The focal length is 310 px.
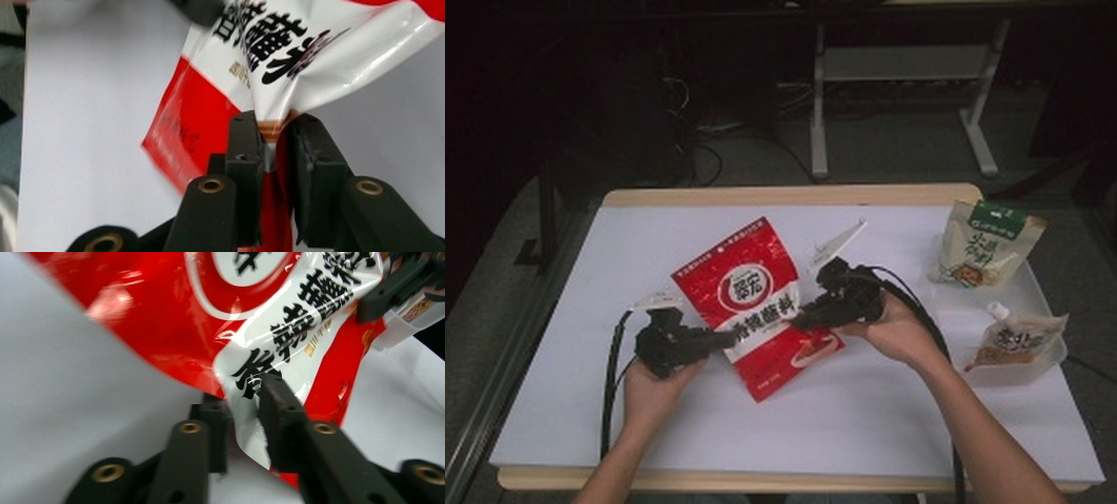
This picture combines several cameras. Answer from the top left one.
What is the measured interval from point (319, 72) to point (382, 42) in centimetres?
1.7

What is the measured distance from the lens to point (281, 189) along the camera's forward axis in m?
0.085

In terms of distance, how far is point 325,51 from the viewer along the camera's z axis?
8.1 centimetres

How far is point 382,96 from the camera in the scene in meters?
0.186

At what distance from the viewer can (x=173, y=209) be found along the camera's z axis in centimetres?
19.3

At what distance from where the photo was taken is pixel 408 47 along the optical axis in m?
0.070

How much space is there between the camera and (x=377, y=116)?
0.599 feet

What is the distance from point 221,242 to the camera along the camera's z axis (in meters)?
0.053

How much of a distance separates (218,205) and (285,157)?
0.109 feet

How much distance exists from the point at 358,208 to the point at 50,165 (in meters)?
0.223

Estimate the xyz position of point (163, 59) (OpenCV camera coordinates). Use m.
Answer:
(-0.045, -0.051, 0.240)

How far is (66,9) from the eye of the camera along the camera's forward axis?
0.289 metres

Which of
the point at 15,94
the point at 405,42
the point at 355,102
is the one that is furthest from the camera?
the point at 15,94

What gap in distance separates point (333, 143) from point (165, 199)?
0.141m

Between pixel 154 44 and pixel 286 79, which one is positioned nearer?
pixel 286 79

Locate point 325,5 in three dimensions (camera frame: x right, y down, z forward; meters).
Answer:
(0.031, -0.036, 0.090)

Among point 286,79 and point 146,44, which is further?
point 146,44

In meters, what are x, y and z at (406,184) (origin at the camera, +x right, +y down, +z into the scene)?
(0.102, 0.032, 0.166)

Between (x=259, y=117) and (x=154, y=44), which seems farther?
(x=154, y=44)

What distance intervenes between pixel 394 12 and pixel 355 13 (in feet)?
0.042

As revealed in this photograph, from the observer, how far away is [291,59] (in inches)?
3.62

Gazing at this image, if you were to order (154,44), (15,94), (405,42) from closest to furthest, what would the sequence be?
(405,42)
(154,44)
(15,94)

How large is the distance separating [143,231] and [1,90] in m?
1.214
